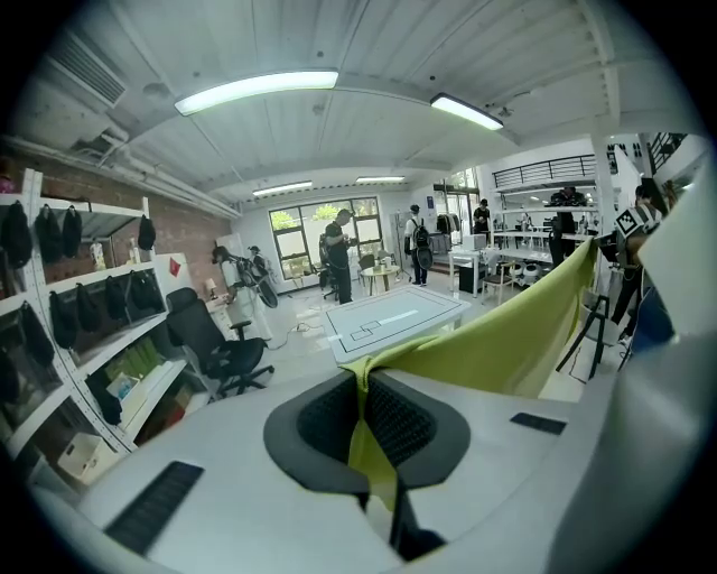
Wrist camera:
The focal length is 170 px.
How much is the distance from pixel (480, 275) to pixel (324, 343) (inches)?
151.7in
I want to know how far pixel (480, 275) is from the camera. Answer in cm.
371.9cm
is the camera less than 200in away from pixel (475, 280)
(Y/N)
Y
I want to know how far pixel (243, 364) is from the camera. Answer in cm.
155.9cm
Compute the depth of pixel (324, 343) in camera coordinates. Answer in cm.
298.6cm
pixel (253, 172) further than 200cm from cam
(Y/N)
Y
